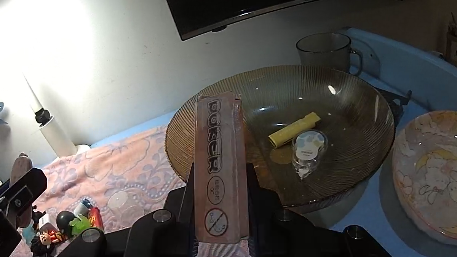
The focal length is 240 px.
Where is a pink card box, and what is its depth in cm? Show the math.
Position in the image: (221, 171)
Edge pixels: (194, 168), (246, 167)
Size in pixels = sqrt((246 - 194)^2 + (168 - 167)^2) = 52 px
Actual size ≈ 2.0 cm
Depth = focal length * actual size / size in pixels = 240 * 2.0 / 52 = 9.2 cm
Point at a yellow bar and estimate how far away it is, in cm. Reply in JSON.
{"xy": [294, 129], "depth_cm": 31.7}
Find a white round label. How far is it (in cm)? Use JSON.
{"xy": [308, 149], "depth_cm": 27.6}
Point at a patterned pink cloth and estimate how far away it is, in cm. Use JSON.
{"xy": [125, 183], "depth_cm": 34.3}
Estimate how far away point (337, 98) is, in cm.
32.5
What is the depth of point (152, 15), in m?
0.42
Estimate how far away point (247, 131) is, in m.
0.36
